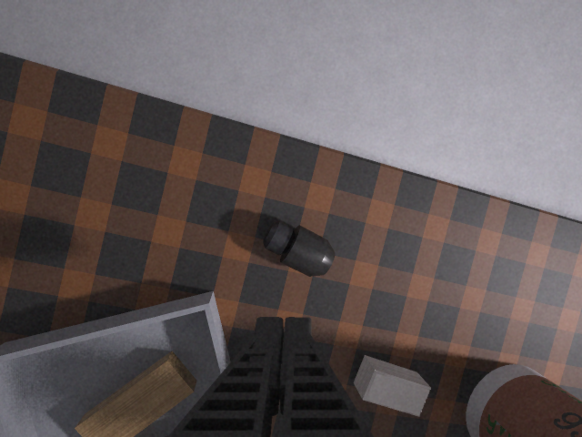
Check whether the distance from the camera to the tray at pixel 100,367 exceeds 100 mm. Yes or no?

yes

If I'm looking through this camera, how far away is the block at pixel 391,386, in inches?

The camera is 8.5 in from the block at pixel 391,386.

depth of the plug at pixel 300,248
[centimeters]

The camera is 20.0 cm from the plug at pixel 300,248.

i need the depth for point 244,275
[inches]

It's about 8.7 in away.

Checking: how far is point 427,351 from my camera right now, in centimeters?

I'd say 24.0 cm.

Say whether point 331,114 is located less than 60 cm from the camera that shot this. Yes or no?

no

